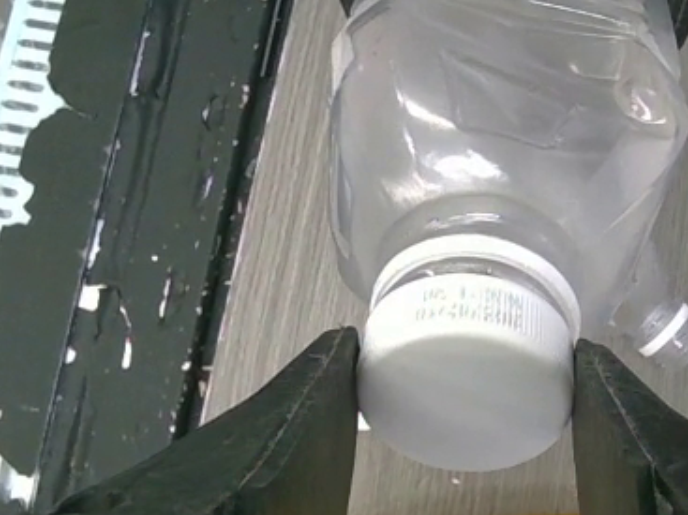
the white cap at (x=467, y=375) distance from lens:
5.4 in
distance from camera to the surface at (x=98, y=510):
3.0 in
front-most of the surface at (x=225, y=268), the surface at (x=265, y=487):
the surface at (x=265, y=487)
the surface at (x=104, y=427) distance to camera:
16.3 in
the white cap at (x=467, y=375) to the surface at (x=55, y=203) straight line:
13.3 in
distance from camera to the surface at (x=55, y=203):
16.9 in
